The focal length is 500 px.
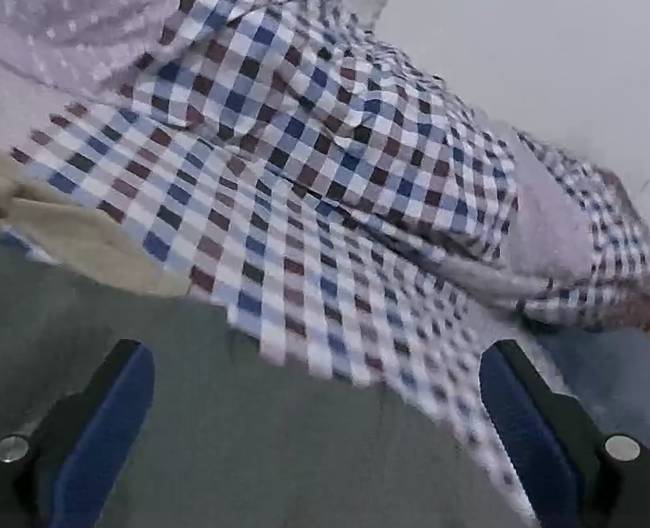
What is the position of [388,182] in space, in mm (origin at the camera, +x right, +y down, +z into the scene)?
(96, -120, 732)

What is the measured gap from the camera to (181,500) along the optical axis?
9.76 inches

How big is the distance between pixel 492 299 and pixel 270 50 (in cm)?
61.2

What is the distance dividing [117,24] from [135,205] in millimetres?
271

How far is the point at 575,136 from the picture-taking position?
129.2 cm

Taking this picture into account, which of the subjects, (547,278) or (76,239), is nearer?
(76,239)

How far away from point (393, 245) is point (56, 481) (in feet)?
2.394

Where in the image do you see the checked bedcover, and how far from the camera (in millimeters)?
[307, 172], 708 millimeters

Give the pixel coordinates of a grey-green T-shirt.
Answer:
(291, 463)

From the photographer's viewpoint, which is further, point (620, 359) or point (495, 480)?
point (620, 359)

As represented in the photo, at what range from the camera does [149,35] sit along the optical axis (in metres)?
0.542

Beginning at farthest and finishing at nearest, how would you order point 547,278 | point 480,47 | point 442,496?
point 480,47 > point 547,278 > point 442,496

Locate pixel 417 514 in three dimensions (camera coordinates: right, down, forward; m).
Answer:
(0.076, 0.210, 0.372)

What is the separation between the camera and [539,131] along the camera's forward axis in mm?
1271

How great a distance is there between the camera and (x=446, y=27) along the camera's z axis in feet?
3.580

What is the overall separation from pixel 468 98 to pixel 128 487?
120.7 centimetres

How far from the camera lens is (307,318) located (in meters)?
0.499

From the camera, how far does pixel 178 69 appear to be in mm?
578

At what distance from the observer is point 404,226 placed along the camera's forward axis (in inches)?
30.04
